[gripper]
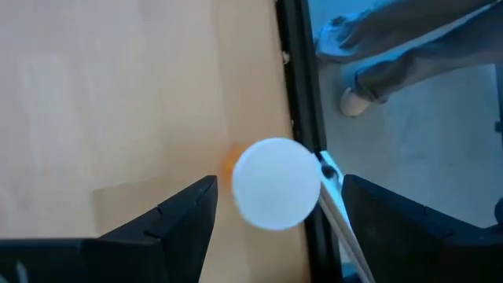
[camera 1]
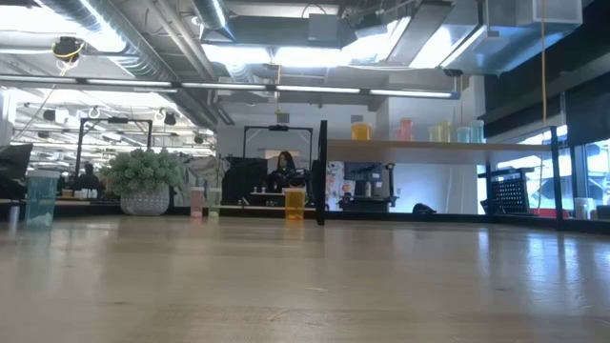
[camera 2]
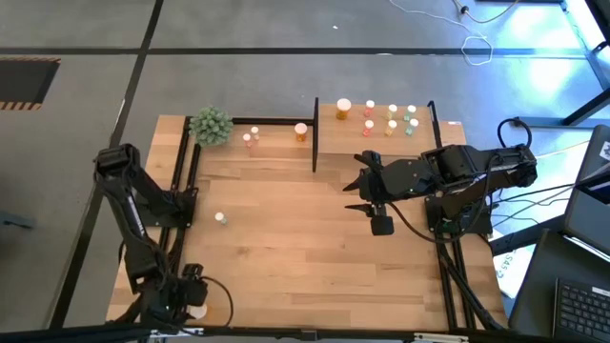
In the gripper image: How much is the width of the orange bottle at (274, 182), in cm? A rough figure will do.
4 cm
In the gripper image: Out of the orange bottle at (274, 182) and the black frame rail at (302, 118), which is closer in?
the orange bottle
